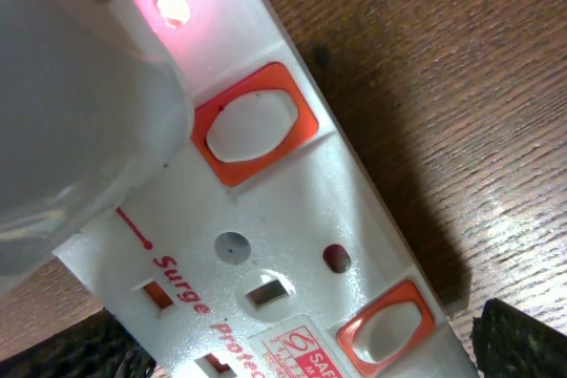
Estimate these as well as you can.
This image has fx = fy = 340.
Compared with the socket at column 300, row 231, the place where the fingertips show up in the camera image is lower.
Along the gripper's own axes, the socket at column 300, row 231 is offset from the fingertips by 0.3 cm to the left, 3.5 cm up and 1.4 cm back.
